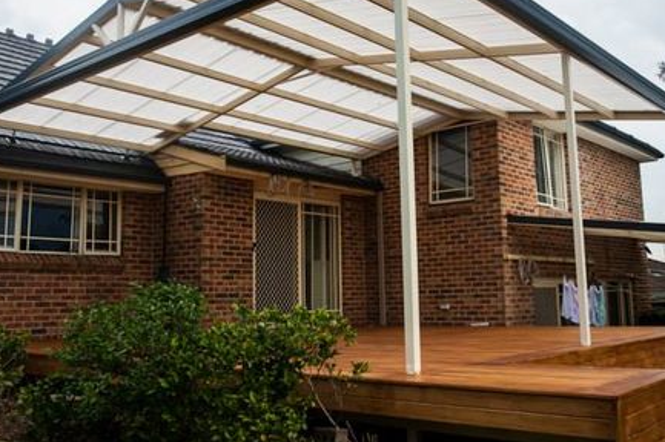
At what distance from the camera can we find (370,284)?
12.2m

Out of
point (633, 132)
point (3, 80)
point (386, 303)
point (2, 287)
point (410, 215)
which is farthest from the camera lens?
point (633, 132)

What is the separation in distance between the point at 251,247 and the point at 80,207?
93.2 inches

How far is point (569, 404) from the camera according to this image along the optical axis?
12.6 ft

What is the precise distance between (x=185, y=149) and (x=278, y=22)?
11.2ft

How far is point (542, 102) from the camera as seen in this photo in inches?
381

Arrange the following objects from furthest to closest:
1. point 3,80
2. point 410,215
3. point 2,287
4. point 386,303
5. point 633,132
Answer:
point 633,132 → point 386,303 → point 3,80 → point 2,287 → point 410,215

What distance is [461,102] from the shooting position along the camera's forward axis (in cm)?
971

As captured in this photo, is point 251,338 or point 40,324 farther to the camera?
point 40,324

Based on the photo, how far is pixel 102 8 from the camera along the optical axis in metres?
8.25

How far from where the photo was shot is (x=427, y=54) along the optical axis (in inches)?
290

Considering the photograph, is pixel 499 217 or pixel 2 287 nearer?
pixel 2 287

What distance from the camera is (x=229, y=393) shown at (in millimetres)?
4713

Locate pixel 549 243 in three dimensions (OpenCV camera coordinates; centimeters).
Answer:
(369, 37, 1168)

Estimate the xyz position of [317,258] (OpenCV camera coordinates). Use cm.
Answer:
(-25, 61, 1151)

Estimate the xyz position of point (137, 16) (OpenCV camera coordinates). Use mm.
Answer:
(-2205, -2326, 7794)

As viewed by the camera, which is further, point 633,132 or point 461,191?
point 633,132

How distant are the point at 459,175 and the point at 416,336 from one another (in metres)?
6.89

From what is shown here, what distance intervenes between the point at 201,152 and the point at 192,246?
129 centimetres

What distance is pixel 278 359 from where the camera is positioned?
15.9 ft

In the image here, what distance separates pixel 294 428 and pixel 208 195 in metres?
5.35

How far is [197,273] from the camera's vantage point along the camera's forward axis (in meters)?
9.50

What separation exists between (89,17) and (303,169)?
147 inches
